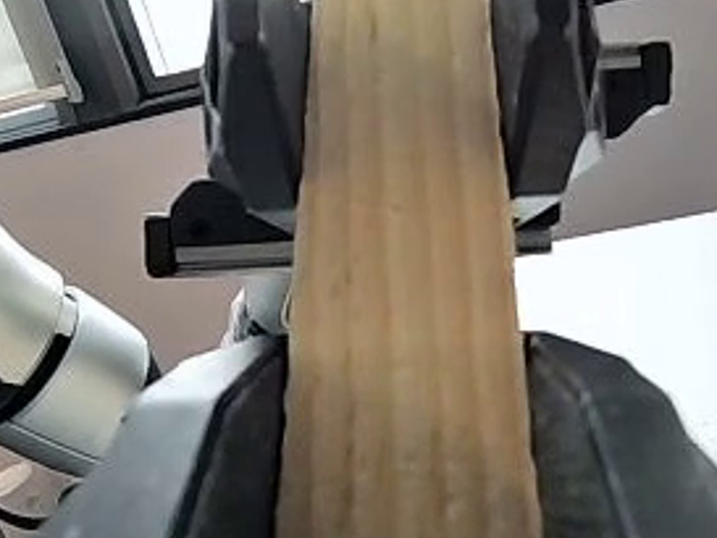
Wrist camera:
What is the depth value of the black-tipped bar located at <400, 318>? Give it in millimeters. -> I'd estimate 100 mm.
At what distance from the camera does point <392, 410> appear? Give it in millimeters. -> Close to 93 mm.
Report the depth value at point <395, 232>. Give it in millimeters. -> Estimated at 108 mm.
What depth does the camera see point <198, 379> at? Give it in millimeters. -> 87 mm from the camera.
